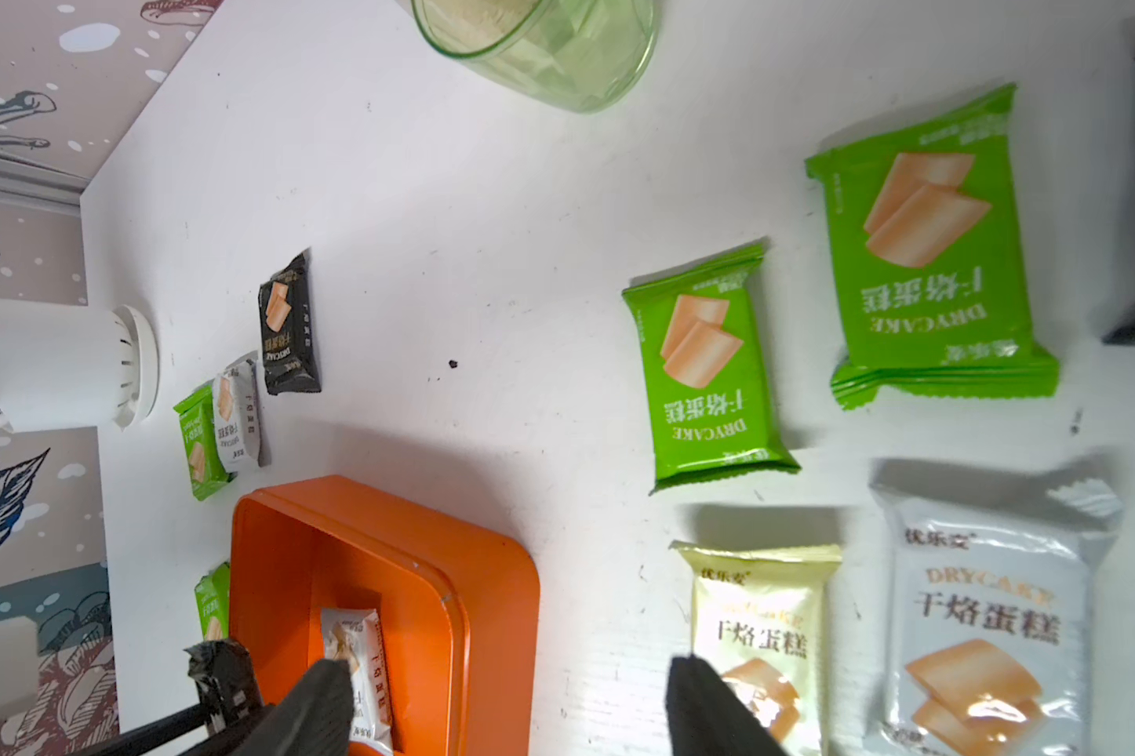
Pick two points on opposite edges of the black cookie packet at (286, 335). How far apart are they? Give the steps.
True size ≈ 7.8 cm
Endpoints: (280, 271), (293, 391)
Size in the image = √((293 − 280)² + (391 − 271)²) = 121 px
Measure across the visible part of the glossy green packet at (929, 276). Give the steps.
True size ≈ 7.6 cm
Endpoints: (906, 129), (948, 396)
Size in the image = √((948 − 906)² + (396 − 129)²) = 270 px
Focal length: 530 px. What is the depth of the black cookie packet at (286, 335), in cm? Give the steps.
Depth = focal length × true size / size in the image = 530 × 7.8 / 121 = 34.2 cm
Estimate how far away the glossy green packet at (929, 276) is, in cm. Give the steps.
Depth = focal length × true size / size in the image = 530 × 7.6 / 270 = 14.9 cm
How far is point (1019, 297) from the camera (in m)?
0.144
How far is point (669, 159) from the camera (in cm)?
21.6
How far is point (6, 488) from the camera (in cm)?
60.7
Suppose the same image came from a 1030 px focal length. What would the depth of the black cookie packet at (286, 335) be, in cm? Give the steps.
Depth = focal length × true size / size in the image = 1030 × 7.8 / 121 = 66.4 cm
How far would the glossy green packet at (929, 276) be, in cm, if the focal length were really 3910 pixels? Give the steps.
Depth = focal length × true size / size in the image = 3910 × 7.6 / 270 = 110.1 cm
